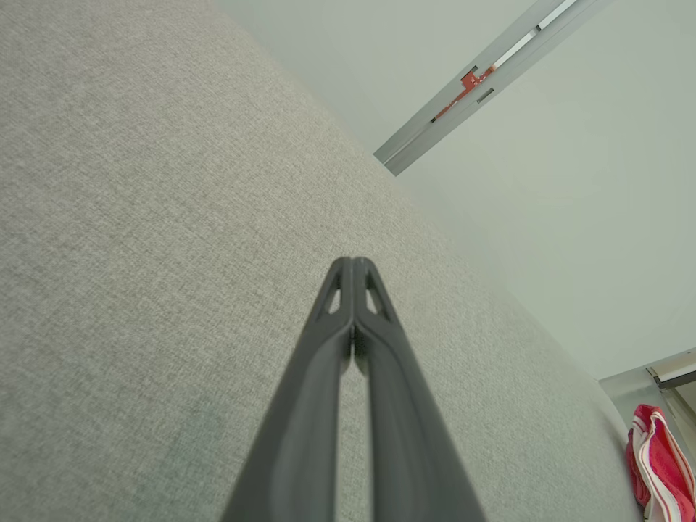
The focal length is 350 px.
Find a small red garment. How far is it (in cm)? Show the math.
Location: (660, 463)
Edge pixels: (630, 476), (686, 458)
Size in pixels = √((686 - 630)² + (476 - 458)²) = 59 px
Physical size ≈ 7.6 cm
Distance = focal length · physical size / size in pixels = 350 · 7.6 / 59 = 45.1 cm
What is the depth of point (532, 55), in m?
0.60
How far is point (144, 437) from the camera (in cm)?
13.1
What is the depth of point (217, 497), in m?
0.14
